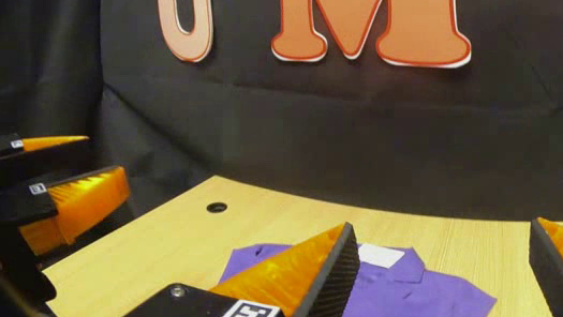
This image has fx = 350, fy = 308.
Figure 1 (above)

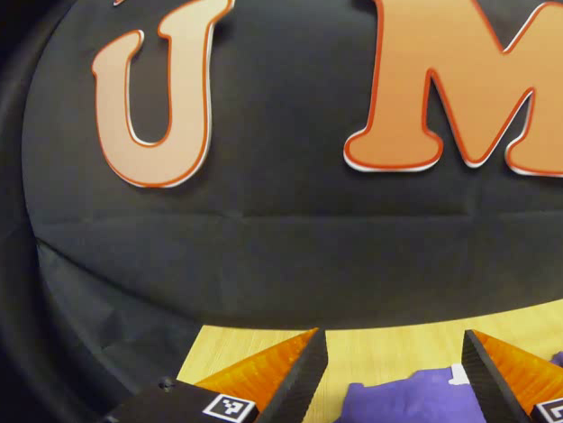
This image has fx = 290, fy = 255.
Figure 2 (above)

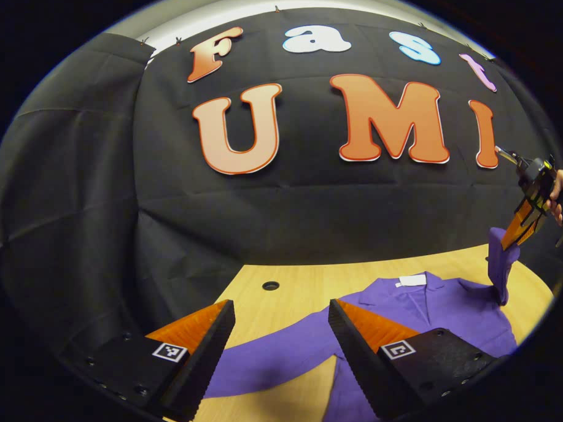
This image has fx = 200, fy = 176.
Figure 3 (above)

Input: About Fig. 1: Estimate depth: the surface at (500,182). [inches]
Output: about 21.8 inches
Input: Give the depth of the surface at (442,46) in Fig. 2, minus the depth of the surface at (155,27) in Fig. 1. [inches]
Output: -21.7 inches
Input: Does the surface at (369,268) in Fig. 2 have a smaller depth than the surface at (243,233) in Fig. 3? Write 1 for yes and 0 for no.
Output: 1
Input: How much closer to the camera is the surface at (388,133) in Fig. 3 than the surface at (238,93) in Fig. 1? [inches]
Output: 9.8 inches
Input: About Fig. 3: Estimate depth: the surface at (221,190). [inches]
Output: about 27.4 inches
